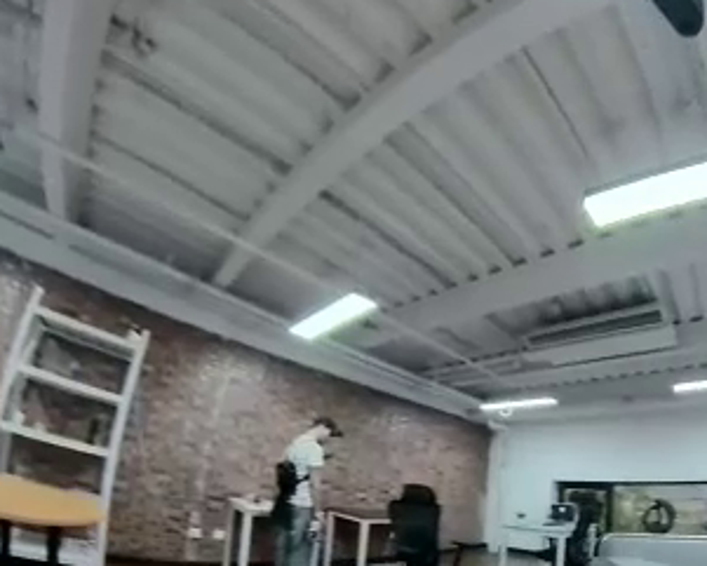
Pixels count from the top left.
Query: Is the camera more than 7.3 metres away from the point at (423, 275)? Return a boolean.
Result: false
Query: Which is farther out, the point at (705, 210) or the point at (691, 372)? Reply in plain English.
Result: The point at (691, 372) is farther.
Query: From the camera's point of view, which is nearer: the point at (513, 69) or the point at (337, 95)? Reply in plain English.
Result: It's the point at (513, 69).
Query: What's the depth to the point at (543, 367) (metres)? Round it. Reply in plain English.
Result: 4.1 metres from the camera.
